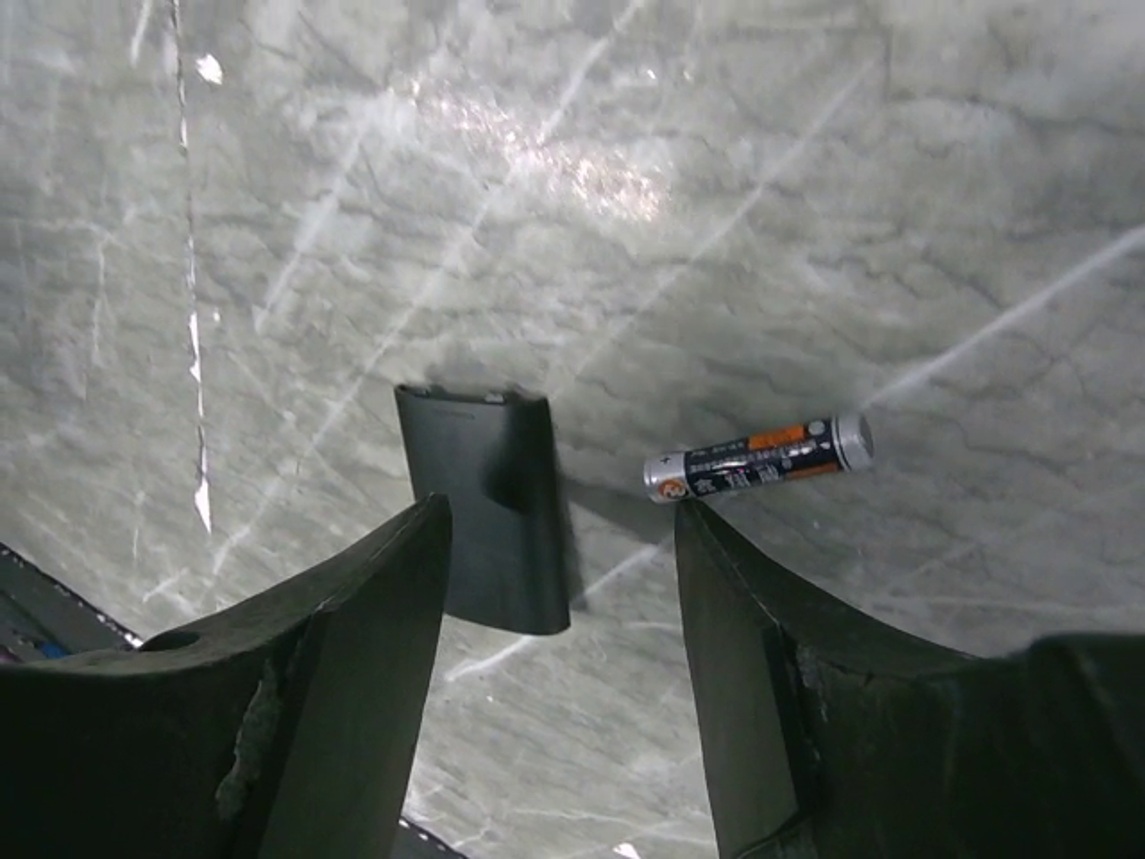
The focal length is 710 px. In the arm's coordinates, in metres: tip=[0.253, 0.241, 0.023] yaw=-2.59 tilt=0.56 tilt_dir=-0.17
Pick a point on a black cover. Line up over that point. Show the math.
Black cover: pixel (478, 448)
Going straight down, the gripper lands at: (584, 484)
Gap right in the picture ~ -0.024 m
Gap up in the picture ~ 0.007 m
Picture right, in the arm's axes = (cos(yaw), sin(yaw)) = (cos(-2.59), sin(-2.59)) = (-0.852, -0.524)
Picture up, in the arm's axes = (-sin(yaw), cos(yaw)) = (0.524, -0.852)
Move = gap right * picture right + gap up * picture up = -0.024 * (-0.852, -0.524) + 0.007 * (0.524, -0.852) = (0.024, 0.007) m
Goal = tip + move = (0.253, 0.241) + (0.024, 0.007) = (0.277, 0.248) m
Distance to move = sqrt(0.024**2 + 0.007**2) = 0.025 m
Lined up to begin with (within 0.02 m)? 0.025 >= 0.02, so no
